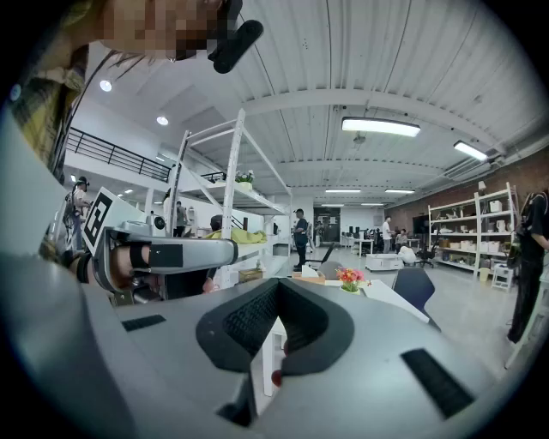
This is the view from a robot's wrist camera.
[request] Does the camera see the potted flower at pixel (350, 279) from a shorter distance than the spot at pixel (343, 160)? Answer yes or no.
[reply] yes
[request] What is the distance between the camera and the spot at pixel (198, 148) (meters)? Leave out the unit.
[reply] 1.08
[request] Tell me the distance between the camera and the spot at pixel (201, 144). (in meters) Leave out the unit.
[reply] 1.01
